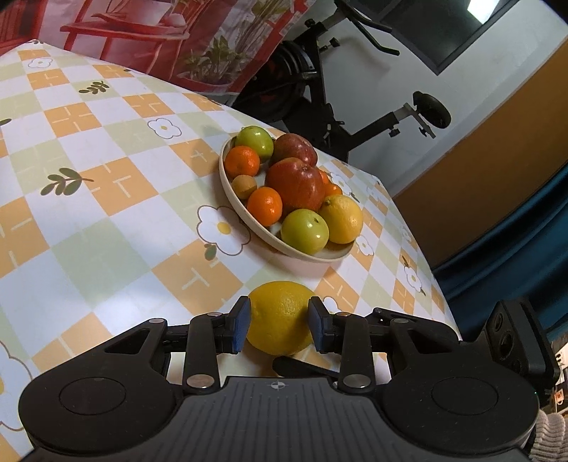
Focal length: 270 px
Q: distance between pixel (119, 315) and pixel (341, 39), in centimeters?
164.3
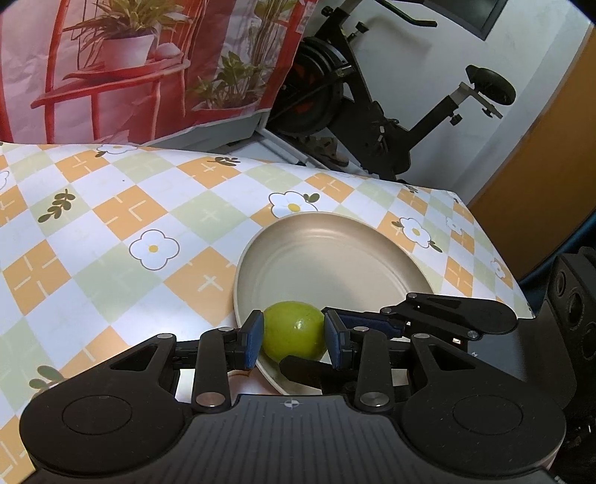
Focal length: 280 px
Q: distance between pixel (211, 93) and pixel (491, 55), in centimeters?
120.2
